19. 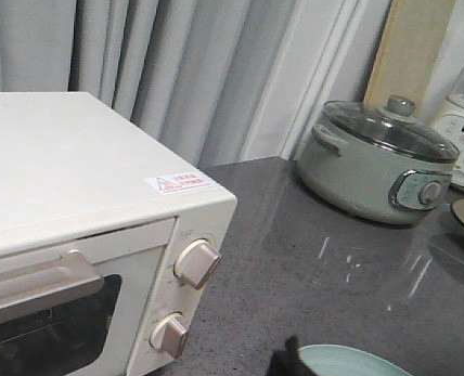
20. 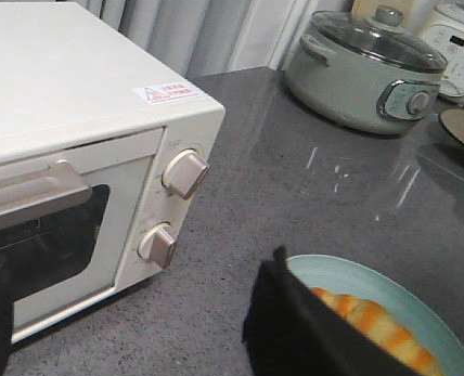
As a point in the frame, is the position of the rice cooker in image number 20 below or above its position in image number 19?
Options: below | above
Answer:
above
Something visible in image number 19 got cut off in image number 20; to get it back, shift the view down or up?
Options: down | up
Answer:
up
